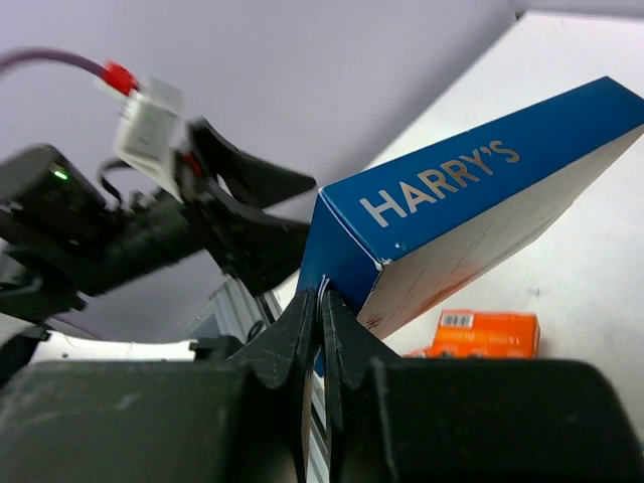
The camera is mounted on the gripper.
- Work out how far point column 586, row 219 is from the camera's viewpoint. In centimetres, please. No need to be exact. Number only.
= 46
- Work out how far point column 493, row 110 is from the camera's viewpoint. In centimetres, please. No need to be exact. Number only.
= 64
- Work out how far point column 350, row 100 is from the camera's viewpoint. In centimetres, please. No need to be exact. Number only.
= 72
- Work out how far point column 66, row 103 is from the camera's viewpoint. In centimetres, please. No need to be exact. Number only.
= 54
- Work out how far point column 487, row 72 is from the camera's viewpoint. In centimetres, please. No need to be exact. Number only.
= 70
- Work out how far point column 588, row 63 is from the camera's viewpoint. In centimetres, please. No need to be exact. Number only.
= 58
